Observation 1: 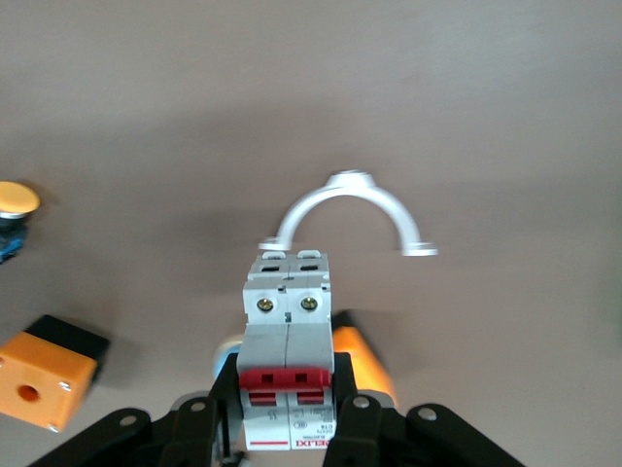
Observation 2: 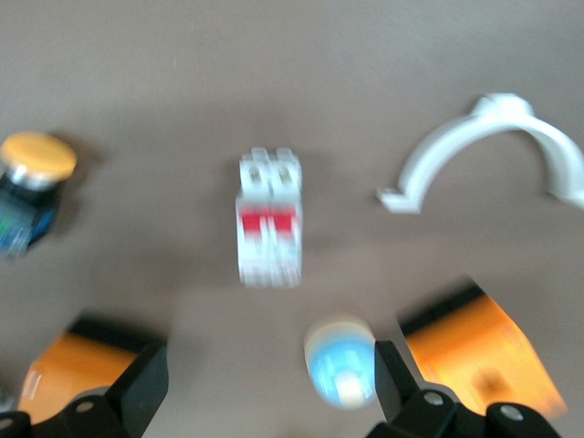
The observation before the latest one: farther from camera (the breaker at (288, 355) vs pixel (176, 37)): pixel (176, 37)
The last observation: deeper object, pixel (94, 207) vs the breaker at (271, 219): pixel (94, 207)
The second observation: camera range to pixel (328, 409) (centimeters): 33.8
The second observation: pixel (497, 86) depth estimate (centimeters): 23.3
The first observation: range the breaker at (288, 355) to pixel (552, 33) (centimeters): 31.3
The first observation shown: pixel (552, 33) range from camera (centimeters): 28.5
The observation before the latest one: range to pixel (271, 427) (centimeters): 13.9
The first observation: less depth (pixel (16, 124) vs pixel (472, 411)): pixel (16, 124)
